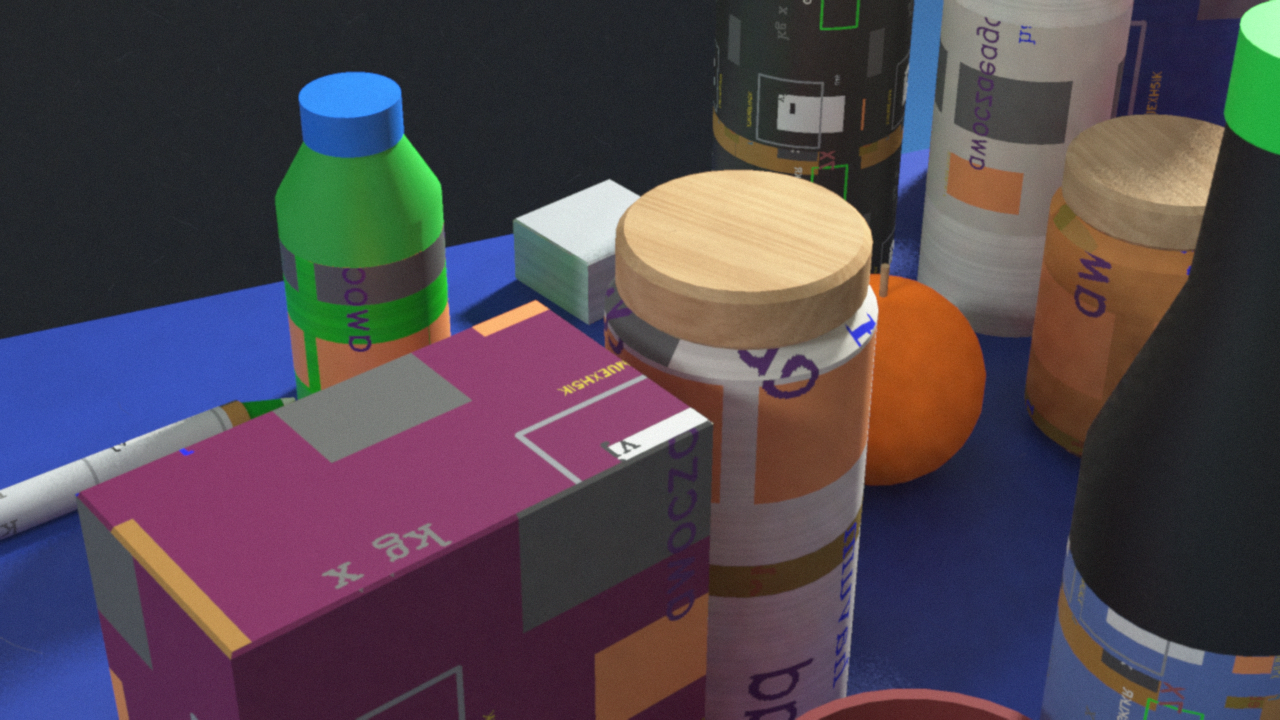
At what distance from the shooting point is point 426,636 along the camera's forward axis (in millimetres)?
365

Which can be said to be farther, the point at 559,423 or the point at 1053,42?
the point at 1053,42

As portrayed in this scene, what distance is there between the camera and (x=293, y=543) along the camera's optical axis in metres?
0.36

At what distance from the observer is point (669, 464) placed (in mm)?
389

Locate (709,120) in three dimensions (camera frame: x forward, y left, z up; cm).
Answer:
(118.8, -4.1, 14.3)

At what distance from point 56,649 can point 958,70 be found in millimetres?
329

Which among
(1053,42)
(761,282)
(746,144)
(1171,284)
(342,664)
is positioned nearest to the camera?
(342,664)

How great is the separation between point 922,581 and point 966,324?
7.9 centimetres

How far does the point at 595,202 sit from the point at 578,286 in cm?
4.0

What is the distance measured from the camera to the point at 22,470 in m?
0.62

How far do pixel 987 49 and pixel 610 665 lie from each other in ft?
0.98

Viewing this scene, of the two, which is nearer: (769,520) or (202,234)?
(769,520)

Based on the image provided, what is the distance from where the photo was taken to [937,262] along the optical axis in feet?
2.25

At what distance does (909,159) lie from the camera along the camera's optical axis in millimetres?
789

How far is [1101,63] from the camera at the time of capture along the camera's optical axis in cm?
63.1

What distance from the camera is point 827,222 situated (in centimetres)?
44.8

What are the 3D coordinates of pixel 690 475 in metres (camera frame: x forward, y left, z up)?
(0.394, -0.010, -0.023)
